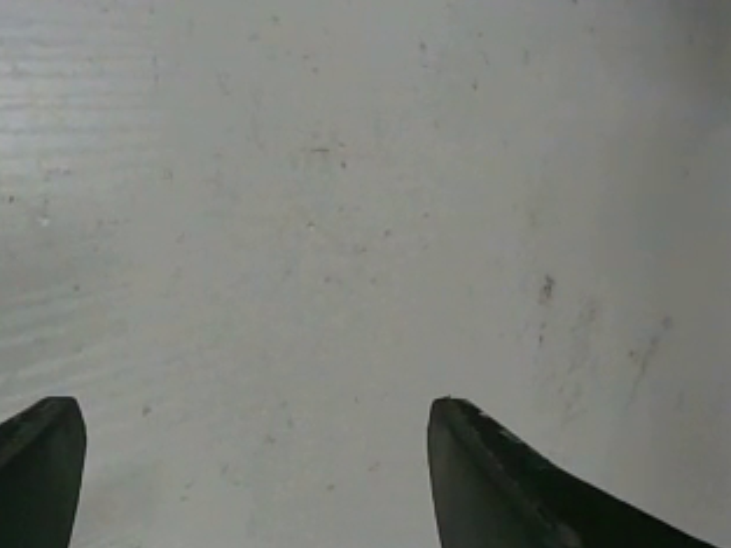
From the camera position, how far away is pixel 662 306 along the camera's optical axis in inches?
15.48

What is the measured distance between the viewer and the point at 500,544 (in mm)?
101

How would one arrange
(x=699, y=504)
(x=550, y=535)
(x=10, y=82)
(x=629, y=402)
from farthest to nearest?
(x=699, y=504) > (x=629, y=402) > (x=10, y=82) > (x=550, y=535)

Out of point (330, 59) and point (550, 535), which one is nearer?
point (550, 535)

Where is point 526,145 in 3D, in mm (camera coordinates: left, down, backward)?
(-54, -43, -316)

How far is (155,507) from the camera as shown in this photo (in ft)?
0.63

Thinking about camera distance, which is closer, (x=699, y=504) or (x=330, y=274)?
(x=330, y=274)

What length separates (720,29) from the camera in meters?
0.45

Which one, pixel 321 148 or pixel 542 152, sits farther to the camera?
pixel 542 152

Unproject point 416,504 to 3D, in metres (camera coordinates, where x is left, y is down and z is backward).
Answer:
(-0.014, 0.067, -0.262)

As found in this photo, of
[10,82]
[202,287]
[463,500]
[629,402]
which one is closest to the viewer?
[463,500]

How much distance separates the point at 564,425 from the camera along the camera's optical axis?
0.33m

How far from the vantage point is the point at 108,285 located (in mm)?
187

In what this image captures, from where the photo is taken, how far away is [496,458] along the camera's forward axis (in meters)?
0.11

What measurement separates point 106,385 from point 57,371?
12mm

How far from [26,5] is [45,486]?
100 mm

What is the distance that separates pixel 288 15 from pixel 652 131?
212mm

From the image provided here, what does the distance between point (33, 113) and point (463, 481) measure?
0.367ft

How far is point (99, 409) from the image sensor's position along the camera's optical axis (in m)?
0.18

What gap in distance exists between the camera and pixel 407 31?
269 millimetres

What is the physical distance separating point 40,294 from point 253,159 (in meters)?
0.07

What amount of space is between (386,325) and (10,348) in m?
0.11

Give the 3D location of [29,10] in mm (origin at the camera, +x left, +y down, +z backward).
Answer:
(66, -52, -176)
